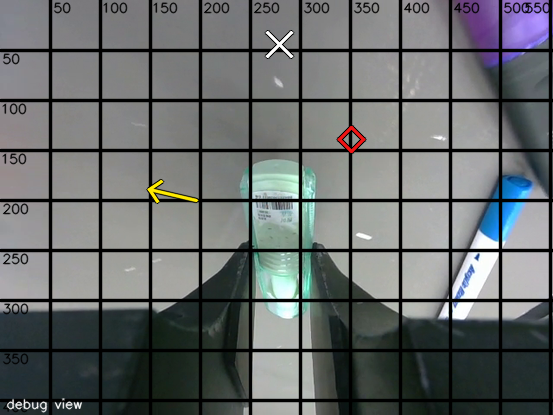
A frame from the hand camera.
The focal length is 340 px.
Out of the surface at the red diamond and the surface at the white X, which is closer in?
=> surface at the white X
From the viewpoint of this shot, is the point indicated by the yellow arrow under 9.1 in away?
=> Yep
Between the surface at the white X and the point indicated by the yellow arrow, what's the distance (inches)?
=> 3.8
